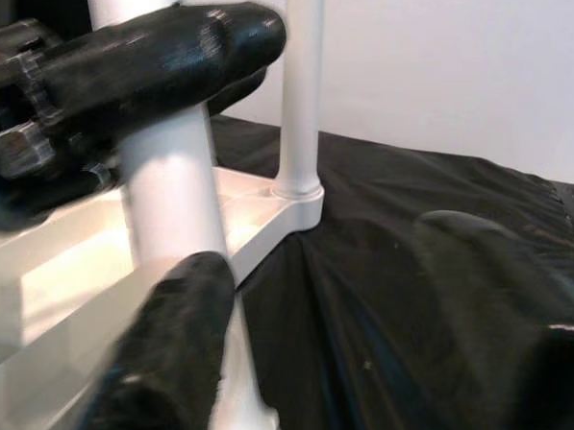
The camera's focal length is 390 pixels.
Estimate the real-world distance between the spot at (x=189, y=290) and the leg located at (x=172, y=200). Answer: 3.8 cm
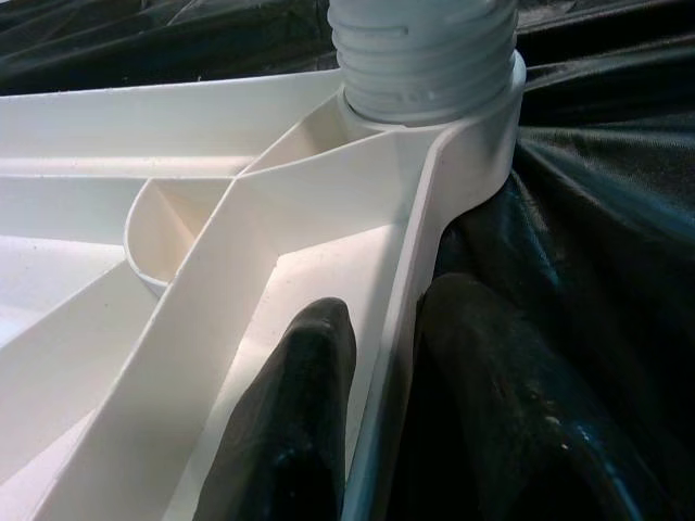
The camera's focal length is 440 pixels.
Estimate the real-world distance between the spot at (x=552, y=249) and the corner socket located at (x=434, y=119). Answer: 5.3 cm
